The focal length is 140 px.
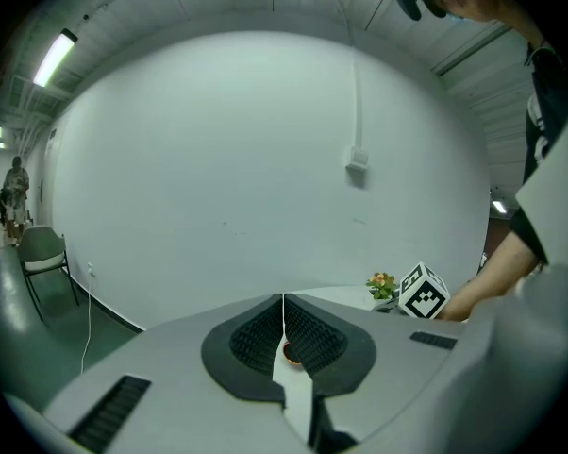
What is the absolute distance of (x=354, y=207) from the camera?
583mm

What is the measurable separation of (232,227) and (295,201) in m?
0.280

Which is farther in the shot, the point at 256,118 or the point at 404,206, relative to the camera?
the point at 404,206

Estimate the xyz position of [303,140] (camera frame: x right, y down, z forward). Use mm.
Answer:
(80, -361, 535)

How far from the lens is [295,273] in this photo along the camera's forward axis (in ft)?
1.988

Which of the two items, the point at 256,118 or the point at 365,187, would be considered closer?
the point at 256,118

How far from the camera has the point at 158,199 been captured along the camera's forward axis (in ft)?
1.733

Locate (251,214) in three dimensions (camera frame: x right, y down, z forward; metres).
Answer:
(-0.131, -0.050, 0.564)

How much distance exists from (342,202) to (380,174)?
246mm

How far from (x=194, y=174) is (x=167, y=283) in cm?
56.2

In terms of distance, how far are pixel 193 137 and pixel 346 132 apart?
676 mm

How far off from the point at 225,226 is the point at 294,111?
57.3cm

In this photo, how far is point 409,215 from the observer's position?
1.981 feet

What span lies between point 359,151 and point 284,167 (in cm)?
32.0

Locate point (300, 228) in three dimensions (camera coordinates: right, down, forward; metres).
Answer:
(0.068, 0.008, 0.582)

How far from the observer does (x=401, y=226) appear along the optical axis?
1.994ft

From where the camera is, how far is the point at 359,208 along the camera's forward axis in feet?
1.917

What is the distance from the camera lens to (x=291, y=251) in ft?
1.942

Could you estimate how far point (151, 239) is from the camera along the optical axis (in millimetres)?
548

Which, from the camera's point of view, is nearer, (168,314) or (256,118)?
(256,118)

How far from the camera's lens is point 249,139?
1.716 feet
